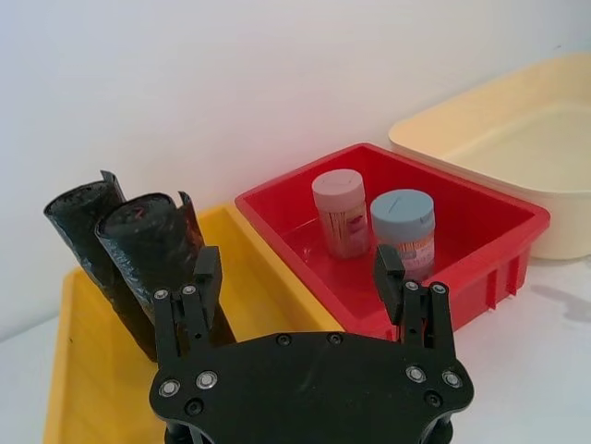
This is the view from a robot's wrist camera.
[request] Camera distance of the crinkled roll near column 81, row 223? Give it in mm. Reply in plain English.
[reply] Approximately 256 mm.
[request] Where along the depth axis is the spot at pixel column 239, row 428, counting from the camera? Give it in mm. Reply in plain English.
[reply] Estimated at 94 mm.
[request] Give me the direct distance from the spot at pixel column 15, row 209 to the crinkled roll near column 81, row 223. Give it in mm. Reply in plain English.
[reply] ~191 mm
